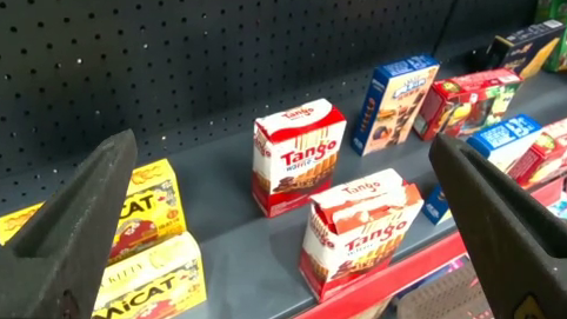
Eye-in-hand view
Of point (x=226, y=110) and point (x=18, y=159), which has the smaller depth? Point (x=18, y=159)
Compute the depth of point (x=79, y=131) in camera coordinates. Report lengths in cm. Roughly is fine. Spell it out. Forty-five centimetres
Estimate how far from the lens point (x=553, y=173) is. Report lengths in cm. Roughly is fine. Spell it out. Fifty-five centimetres
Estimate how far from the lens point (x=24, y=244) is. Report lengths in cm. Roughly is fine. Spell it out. Eight centimetres
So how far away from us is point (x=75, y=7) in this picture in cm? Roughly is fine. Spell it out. Thirty-six centimetres
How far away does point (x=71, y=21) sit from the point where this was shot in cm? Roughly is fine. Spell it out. Thirty-seven centimetres
